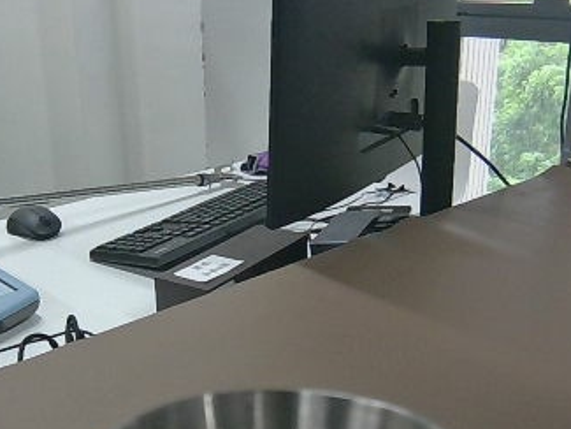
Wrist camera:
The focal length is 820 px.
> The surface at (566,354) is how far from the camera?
27.8 inches
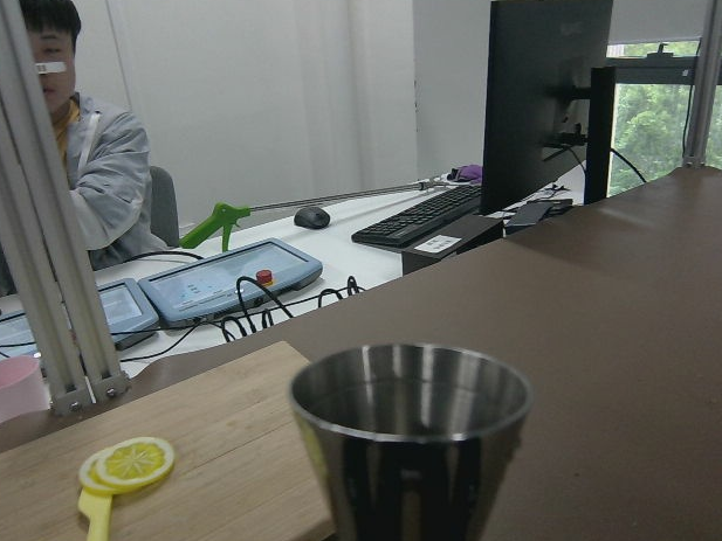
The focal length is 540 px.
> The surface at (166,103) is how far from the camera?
94.5 inches
